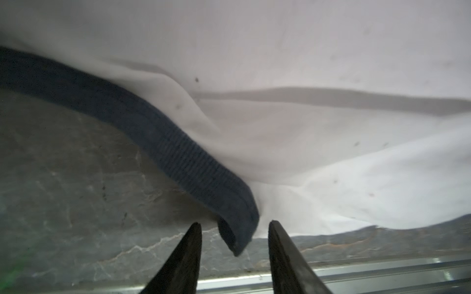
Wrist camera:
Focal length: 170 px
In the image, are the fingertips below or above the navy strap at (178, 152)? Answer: Below.
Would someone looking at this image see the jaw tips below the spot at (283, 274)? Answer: No.
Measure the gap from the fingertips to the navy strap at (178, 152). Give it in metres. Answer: 0.054 meters.
